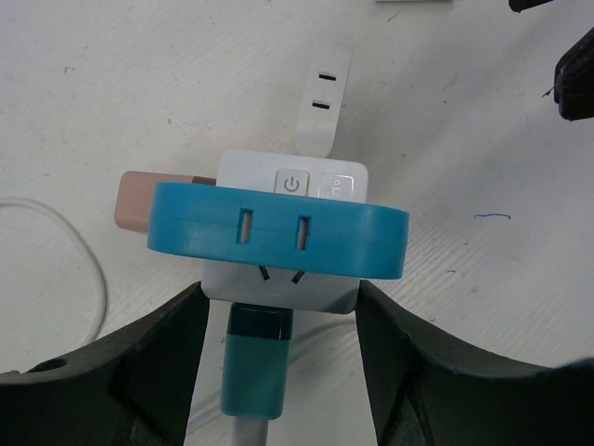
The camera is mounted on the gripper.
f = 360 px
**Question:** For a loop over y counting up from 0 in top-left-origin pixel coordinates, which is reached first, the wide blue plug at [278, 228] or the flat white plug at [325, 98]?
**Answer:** the flat white plug

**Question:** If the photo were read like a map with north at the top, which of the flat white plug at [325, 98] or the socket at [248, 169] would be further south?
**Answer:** the socket

